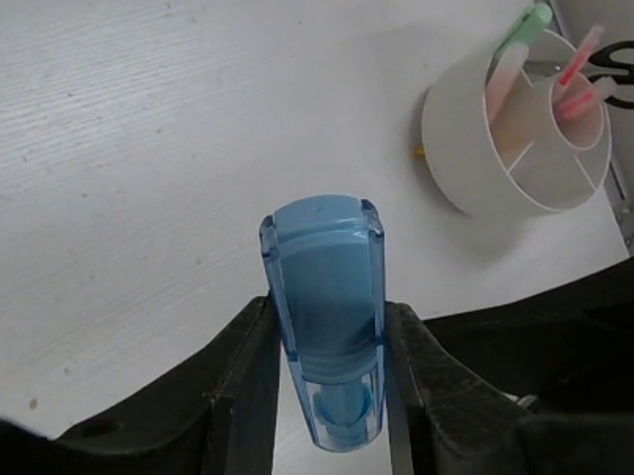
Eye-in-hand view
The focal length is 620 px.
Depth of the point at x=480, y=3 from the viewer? around 58.4 centimetres
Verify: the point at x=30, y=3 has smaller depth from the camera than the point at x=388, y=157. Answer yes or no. yes
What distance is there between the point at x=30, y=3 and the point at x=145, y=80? around 7.9 centimetres
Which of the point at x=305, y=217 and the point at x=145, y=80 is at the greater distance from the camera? the point at x=145, y=80
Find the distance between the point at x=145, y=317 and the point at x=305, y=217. around 29.6 centimetres
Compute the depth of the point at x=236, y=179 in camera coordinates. around 44.0 centimetres
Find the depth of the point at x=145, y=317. around 39.8 centimetres
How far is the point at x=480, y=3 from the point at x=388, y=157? around 20.3 centimetres
